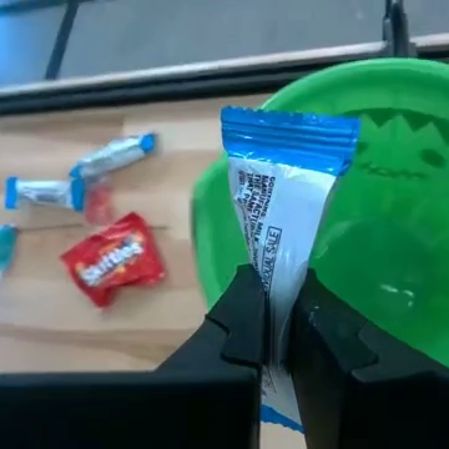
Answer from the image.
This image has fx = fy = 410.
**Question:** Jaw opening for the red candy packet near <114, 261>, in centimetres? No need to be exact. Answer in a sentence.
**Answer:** Side to side, the width of the red candy packet near <114, 261> is about 8 centimetres.

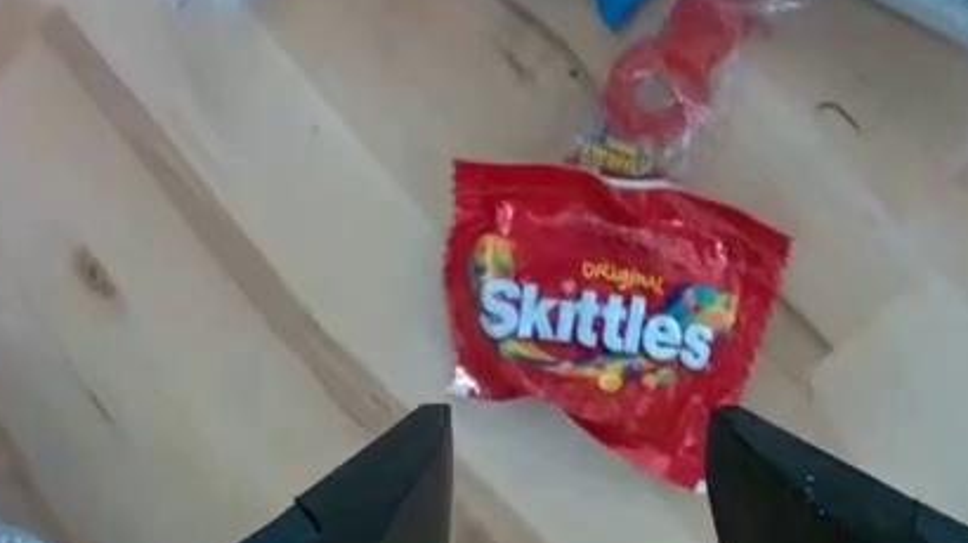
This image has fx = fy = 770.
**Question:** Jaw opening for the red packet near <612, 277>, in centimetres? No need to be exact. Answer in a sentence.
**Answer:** Side to side, the width of the red packet near <612, 277> is about 6 centimetres.

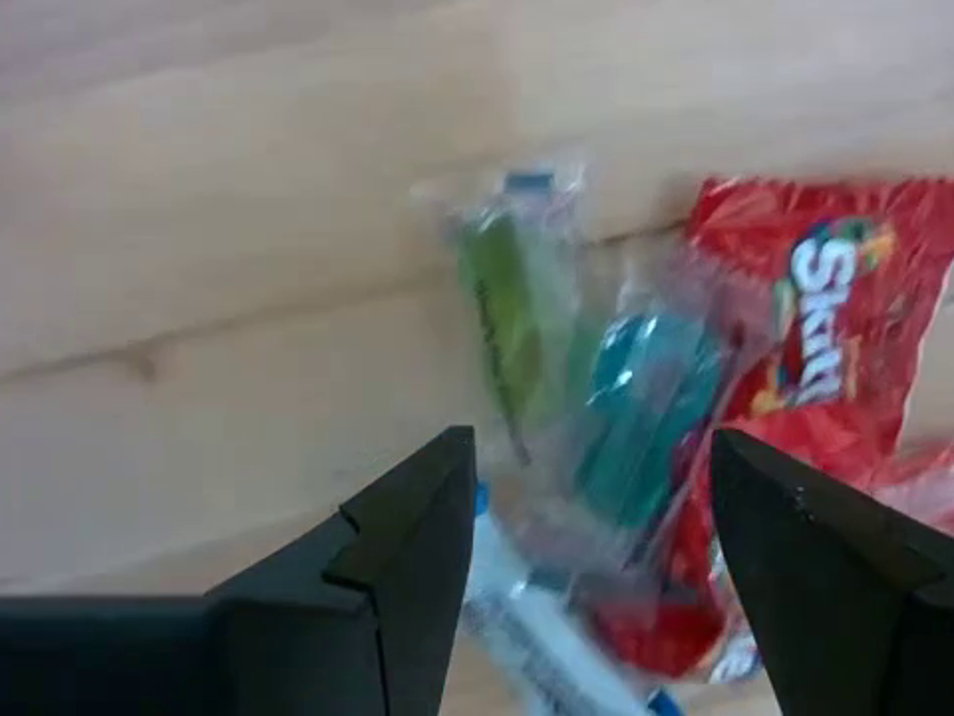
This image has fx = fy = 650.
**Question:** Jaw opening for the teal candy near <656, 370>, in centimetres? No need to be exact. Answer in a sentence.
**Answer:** Side to side, the width of the teal candy near <656, 370> is about 2 centimetres.

